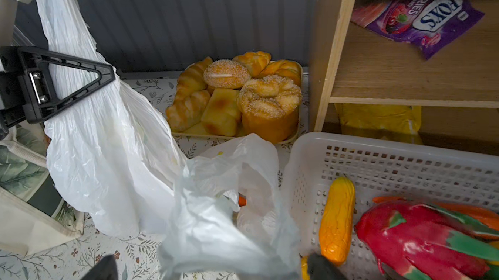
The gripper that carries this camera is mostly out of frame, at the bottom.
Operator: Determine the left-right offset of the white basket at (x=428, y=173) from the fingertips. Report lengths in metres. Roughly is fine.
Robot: 0.31 m right
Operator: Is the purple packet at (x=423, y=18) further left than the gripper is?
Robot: no
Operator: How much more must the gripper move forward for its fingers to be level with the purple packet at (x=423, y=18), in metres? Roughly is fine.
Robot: ~0.30 m
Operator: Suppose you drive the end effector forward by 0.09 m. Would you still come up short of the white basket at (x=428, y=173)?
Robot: yes
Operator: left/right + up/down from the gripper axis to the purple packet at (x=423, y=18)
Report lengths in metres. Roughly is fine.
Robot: 0.29 m right / 0.06 m up
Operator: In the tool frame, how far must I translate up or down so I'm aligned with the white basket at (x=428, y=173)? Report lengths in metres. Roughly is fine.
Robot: 0.13 m down
